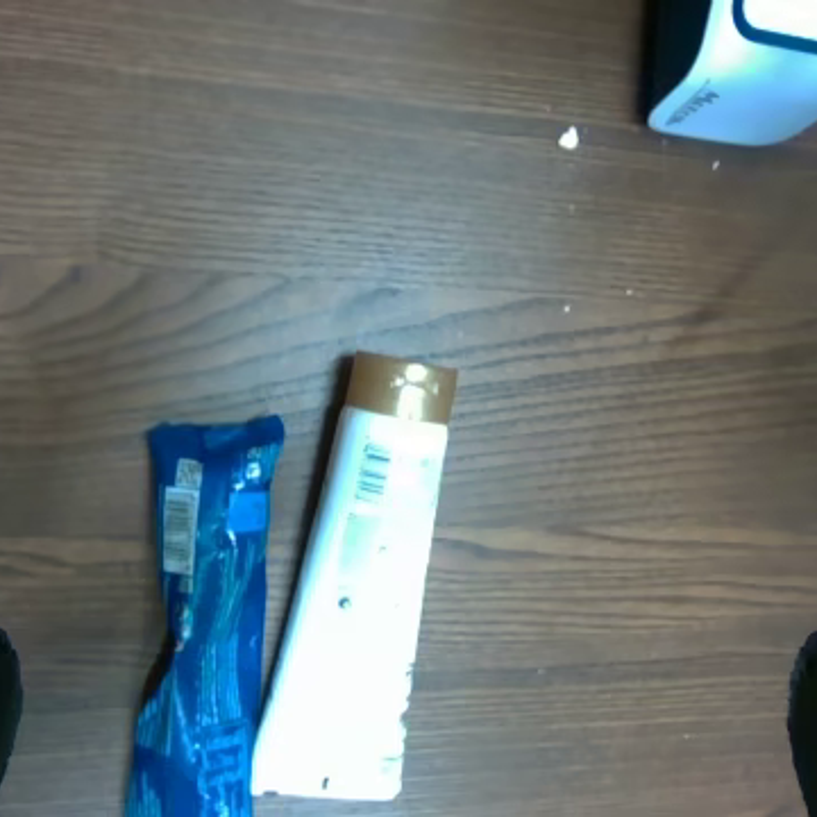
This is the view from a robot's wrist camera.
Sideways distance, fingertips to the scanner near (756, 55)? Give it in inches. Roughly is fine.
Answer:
7 in right
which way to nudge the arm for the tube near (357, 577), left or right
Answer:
left
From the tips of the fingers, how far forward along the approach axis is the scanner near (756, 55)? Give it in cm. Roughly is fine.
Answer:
~31 cm
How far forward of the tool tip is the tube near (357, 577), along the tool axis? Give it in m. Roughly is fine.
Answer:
~0.19 m
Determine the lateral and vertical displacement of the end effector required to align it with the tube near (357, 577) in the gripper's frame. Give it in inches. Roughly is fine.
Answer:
1 in left, 5 in down
